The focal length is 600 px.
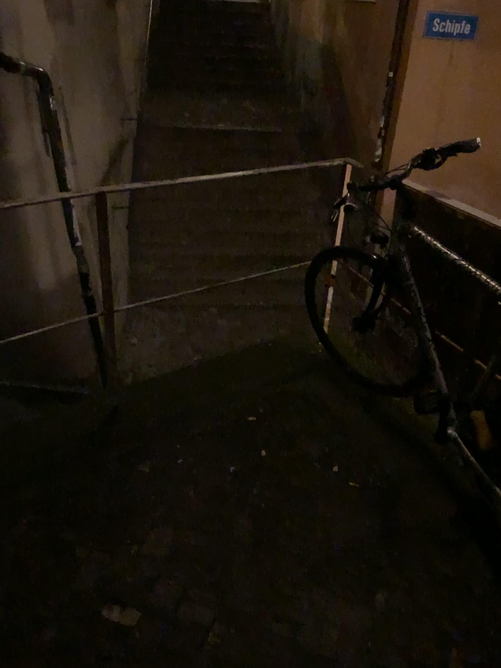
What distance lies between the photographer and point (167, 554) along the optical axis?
1.80 m

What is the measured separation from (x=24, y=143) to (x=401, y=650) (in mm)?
3115

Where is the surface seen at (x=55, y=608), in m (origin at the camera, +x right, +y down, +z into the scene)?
(-0.52, 0.74, 1.62)

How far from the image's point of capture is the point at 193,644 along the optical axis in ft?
5.07

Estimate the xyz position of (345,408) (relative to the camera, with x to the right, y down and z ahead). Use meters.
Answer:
(0.41, 0.32, 2.56)

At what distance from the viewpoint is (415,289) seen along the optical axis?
7.47 ft

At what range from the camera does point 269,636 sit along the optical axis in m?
1.58

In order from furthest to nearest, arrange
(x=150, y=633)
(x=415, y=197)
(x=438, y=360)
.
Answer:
(x=415, y=197)
(x=438, y=360)
(x=150, y=633)

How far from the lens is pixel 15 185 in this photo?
3.37m

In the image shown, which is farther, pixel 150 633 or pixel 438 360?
pixel 438 360

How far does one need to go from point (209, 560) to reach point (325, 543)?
1.20ft

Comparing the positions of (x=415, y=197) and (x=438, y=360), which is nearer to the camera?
(x=438, y=360)

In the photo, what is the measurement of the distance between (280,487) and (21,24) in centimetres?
294

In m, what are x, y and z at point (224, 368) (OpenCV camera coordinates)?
(-0.12, 0.16, 2.79)

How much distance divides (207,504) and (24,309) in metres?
2.24

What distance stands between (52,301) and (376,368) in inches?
89.8

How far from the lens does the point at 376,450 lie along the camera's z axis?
7.58 ft

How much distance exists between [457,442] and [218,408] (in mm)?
1019

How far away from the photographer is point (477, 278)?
169 centimetres

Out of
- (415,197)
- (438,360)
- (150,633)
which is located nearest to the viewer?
(150,633)

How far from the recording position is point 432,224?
2158 millimetres

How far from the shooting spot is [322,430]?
2400mm
